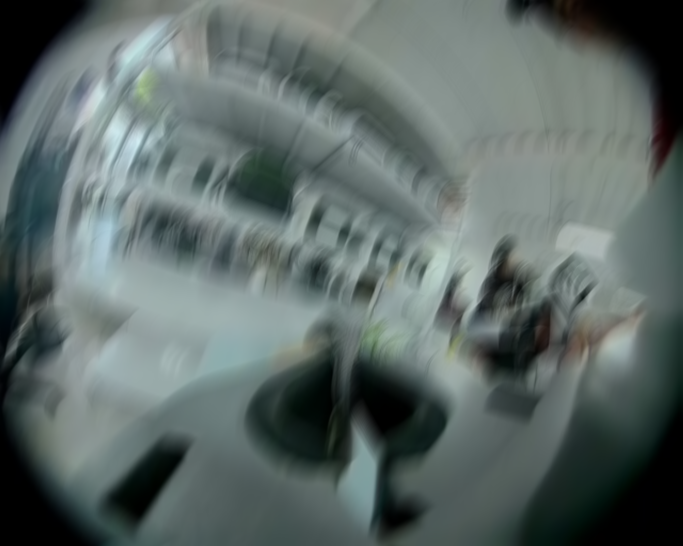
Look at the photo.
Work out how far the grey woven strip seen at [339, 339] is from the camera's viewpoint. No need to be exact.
10 cm
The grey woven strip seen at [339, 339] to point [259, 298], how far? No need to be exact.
87 cm
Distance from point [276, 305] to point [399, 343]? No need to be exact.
65 cm
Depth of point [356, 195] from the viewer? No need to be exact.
105 cm
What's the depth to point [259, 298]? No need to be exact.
84 cm
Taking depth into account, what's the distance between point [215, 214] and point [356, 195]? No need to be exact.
91 cm
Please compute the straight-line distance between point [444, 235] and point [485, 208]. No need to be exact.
257 cm
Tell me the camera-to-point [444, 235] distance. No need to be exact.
109 cm
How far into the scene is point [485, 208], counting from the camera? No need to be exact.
238 cm
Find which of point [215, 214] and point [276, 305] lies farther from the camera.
point [276, 305]
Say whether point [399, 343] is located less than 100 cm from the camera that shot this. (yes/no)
yes
